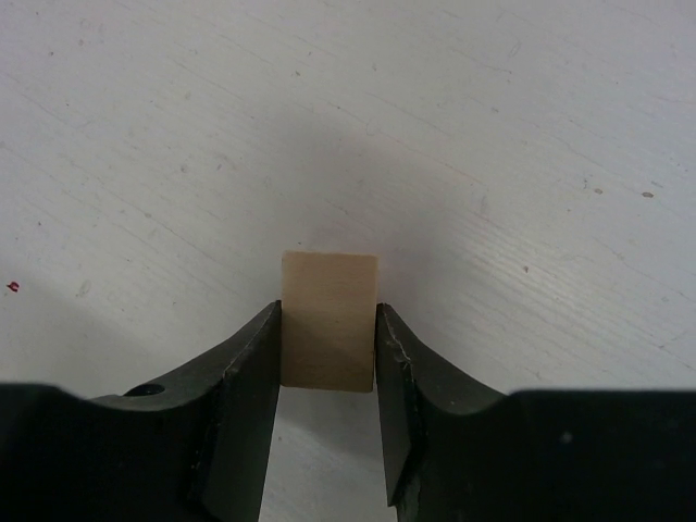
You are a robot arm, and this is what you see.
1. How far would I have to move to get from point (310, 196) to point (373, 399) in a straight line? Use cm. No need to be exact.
8 centimetres.
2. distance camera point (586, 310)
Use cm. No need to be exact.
14 centimetres.
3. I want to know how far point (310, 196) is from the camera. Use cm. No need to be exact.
16 centimetres.
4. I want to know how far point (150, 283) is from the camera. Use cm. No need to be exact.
17 centimetres.
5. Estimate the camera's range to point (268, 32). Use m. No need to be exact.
0.16 metres.
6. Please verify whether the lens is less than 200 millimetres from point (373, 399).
Yep.
